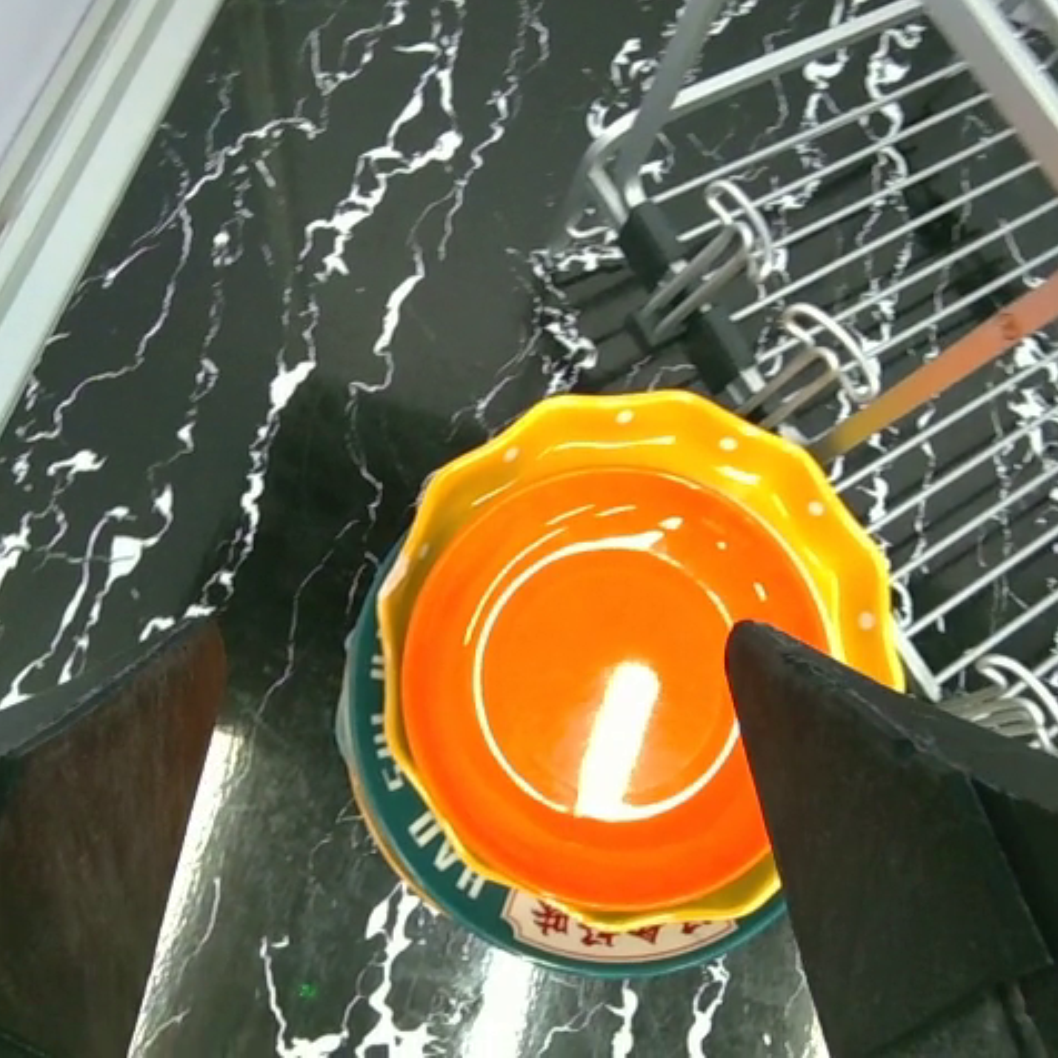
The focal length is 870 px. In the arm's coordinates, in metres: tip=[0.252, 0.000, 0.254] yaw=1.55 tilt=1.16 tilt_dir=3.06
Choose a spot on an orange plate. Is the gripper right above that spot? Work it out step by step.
Orange plate: at (570, 719)
Going straight down, the gripper lands at: (418, 714)
Offset right in the picture ≈ 0.053 m
Offset up in the picture ≈ 0.000 m
Picture right, in the arm's axes = (cos(yaw), sin(yaw)) = (cos(1.55), sin(1.55)) = (0.021, 1.000)
Picture up, in the arm's axes = (-sin(yaw), cos(yaw)) = (-1.000, 0.021)
Move = offset right × picture right + offset up × picture up = 0.053 × (0.021, 1.000) + 0.000 × (-1.000, 0.021) = (0.001, 0.053) m
Target = tip + move = (0.252, 0.000) + (0.001, 0.053) = (0.253, 0.053) m
Distance to move = √(0.001² + 0.053²) = 0.053 m
Lined up (within 0.02 m)? 0.053 ≥ 0.02, so no
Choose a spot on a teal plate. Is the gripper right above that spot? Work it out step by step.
Teal plate: at (501, 914)
Going straight down, the gripper lands at: (418, 714)
Offset right in the picture ≈ 0.033 m
Offset up in the picture ≈ -0.066 m
Picture right, in the arm's axes = (cos(yaw), sin(yaw)) = (cos(1.55), sin(1.55)) = (0.021, 1.000)
Picture up, in the arm's axes = (-sin(yaw), cos(yaw)) = (-1.000, 0.021)
Move = offset right × picture right + offset up × picture up = 0.033 × (0.021, 1.000) + (-0.066) × (-1.000, 0.021) = (0.067, 0.032) m
Target = tip + move = (0.252, 0.000) + (0.067, 0.032) = (0.319, 0.032) m
Distance to move = √(0.067² + 0.032²) = 0.074 m
Lined up (within 0.02 m)? 0.074 ≥ 0.02, so no
